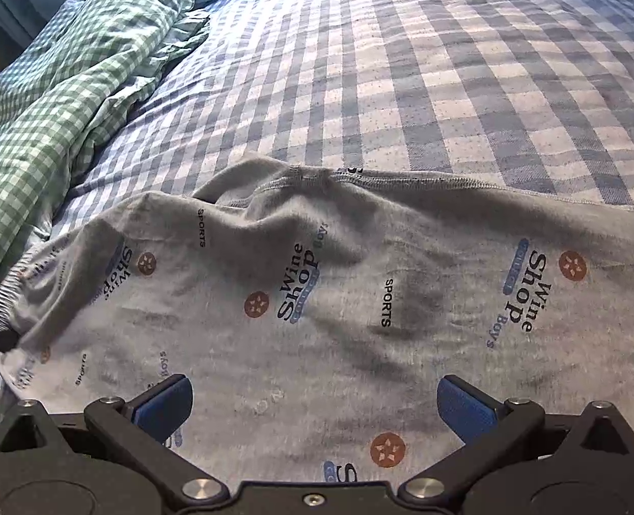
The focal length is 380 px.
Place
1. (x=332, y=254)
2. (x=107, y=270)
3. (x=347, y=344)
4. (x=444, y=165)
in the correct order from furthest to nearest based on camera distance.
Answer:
(x=107, y=270), (x=444, y=165), (x=332, y=254), (x=347, y=344)

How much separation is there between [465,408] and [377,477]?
77 mm

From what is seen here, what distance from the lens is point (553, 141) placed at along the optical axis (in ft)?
0.741

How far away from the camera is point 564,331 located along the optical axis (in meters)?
0.155

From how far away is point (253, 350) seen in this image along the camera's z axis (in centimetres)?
21.1

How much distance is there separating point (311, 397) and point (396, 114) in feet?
0.729

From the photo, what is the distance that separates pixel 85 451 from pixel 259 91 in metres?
0.385

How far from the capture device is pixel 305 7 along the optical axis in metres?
0.507

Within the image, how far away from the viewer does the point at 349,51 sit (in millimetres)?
375

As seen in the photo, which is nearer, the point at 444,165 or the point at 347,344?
the point at 347,344

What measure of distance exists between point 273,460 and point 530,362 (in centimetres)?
13.5

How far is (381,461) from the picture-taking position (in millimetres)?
157

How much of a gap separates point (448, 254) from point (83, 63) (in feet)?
1.839

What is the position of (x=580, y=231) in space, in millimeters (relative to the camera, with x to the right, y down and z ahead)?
(141, -17, 169)

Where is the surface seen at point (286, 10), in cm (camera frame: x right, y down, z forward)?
(-4.9, -40.8, 53.0)

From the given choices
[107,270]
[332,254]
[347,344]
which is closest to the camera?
[347,344]

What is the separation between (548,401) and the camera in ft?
0.462

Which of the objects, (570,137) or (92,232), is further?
(92,232)

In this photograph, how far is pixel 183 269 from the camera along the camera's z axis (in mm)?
253

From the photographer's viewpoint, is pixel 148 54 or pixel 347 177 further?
pixel 148 54

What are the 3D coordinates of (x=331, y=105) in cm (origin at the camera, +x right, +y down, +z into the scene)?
(1.3, -13.7, 32.3)

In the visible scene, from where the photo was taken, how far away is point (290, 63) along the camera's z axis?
0.400 m

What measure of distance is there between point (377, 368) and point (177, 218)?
0.167 metres
